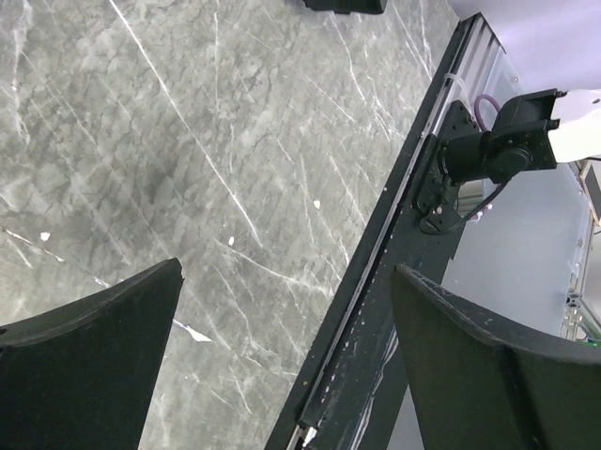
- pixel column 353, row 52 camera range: 44.2 centimetres.
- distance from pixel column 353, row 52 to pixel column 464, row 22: 30.3 centimetres.
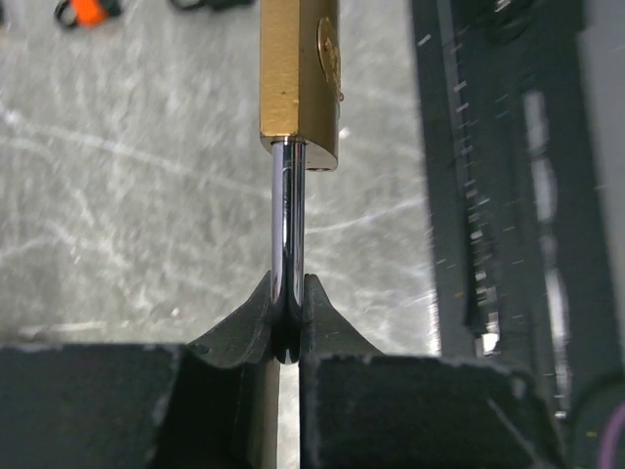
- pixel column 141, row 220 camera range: 39.3 centimetres.
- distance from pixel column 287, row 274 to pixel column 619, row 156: 38.3 centimetres.
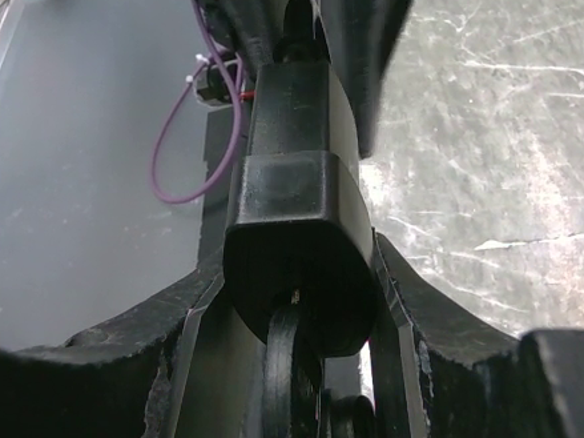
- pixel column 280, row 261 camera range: 9.8 centimetres.
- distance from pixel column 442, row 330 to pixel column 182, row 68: 62.5 centimetres.
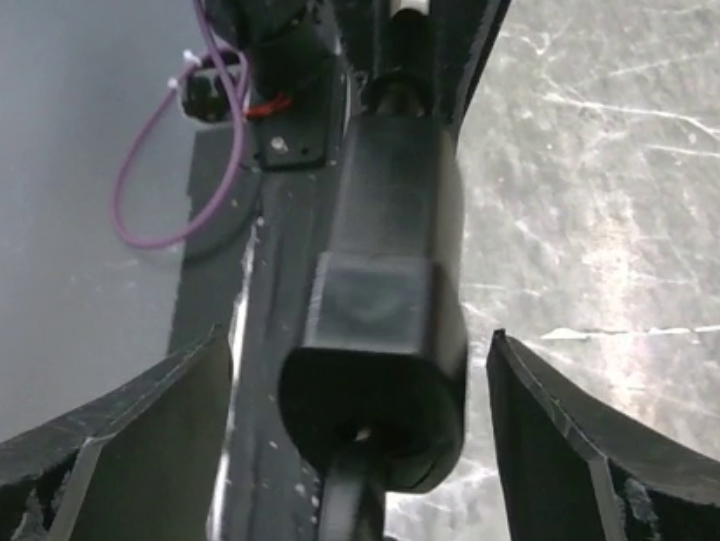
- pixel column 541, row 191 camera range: 48.5 centimetres.
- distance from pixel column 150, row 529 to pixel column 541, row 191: 42.7 centimetres.
